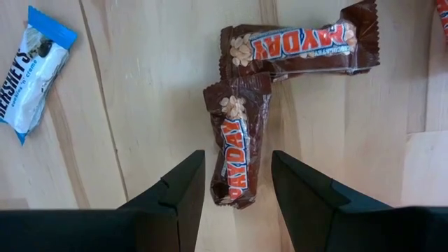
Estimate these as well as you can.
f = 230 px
- Could you estimate how far the brown Payday bar at (x=238, y=142) is from the camera? Answer in a sentence.
- The scene depth at the brown Payday bar at (x=238, y=142) is 137 mm.
- What's the camera's distance to the spot at (x=119, y=46)? Answer in a sentence.
- The picture puts the spot at (x=119, y=46) at a depth of 158 mm.
- Which one is less deep in the scene, the spot at (x=95, y=118) or the spot at (x=158, y=198)? Answer in a sentence.
- From the camera's viewpoint, the closer of the spot at (x=95, y=118) and the spot at (x=158, y=198) is the spot at (x=158, y=198).
- Range to the spot at (x=284, y=77)? Tell me briefly.
- The spot at (x=284, y=77) is at a depth of 147 mm.
- Can you tell how far the spot at (x=229, y=208) is from the camera? Tell me briefly.
- The spot at (x=229, y=208) sits 184 mm from the camera.
- Guess how far the spot at (x=60, y=104) is from the lens. Answer in a sentence.
- By my estimate, the spot at (x=60, y=104) is 170 mm from the camera.
- For this image, is the spot at (x=219, y=224) less than 260 mm away from the camera? Yes or no?
- Yes
